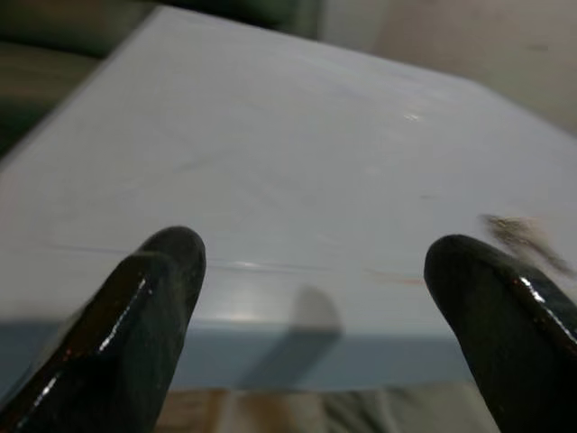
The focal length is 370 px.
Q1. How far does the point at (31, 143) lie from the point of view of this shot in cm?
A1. ~20.2 cm

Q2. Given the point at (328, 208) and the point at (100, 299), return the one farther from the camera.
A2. the point at (328, 208)

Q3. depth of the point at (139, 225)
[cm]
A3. ~16.8 cm

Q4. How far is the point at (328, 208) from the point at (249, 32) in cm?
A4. ~62.1 cm

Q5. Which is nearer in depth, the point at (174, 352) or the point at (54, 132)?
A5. the point at (174, 352)

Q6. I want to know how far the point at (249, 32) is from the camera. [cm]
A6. ~72.4 cm

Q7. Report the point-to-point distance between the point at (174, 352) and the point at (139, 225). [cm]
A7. ~10.0 cm

